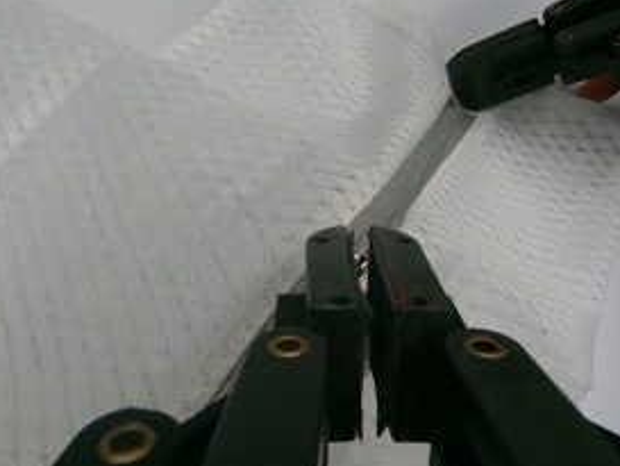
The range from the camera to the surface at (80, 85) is 7.3 in.
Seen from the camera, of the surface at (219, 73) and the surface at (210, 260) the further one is the surface at (219, 73).
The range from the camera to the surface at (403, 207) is 7.6 in.
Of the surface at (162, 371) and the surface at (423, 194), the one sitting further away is the surface at (423, 194).
